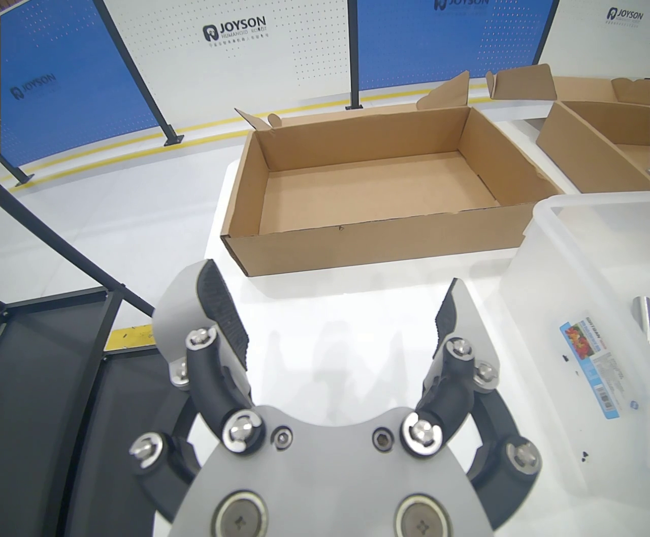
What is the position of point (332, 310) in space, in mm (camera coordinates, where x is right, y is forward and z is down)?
(10, 239, 40)

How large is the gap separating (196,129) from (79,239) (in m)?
1.051

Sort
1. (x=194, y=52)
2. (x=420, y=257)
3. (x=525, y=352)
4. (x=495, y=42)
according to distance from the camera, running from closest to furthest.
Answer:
1. (x=525, y=352)
2. (x=420, y=257)
3. (x=194, y=52)
4. (x=495, y=42)

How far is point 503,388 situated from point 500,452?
160 millimetres

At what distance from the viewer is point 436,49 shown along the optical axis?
1582 mm

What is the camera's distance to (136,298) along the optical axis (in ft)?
1.755

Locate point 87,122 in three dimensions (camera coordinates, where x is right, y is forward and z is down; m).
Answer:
(-1.550, 1.471, -0.974)

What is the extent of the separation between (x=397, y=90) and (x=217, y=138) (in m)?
1.365

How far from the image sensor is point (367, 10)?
137.7 cm

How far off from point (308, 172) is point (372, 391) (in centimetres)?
31.3

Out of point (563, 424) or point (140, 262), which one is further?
point (140, 262)

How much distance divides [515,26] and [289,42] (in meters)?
1.595

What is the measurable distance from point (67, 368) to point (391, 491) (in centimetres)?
65.5

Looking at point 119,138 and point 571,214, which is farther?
point 119,138

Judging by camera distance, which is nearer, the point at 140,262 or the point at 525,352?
the point at 525,352

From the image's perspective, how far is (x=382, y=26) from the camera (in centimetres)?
144.9

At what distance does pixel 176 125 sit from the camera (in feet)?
5.396

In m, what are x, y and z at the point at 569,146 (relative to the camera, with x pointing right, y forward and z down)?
(0.348, 0.312, -0.174)

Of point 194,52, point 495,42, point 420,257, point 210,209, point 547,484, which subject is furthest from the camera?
point 495,42

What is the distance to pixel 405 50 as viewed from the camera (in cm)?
156.7

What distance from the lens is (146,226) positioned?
1.149 metres

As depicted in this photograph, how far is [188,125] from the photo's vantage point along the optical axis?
1.663 metres

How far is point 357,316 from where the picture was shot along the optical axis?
0.234 m
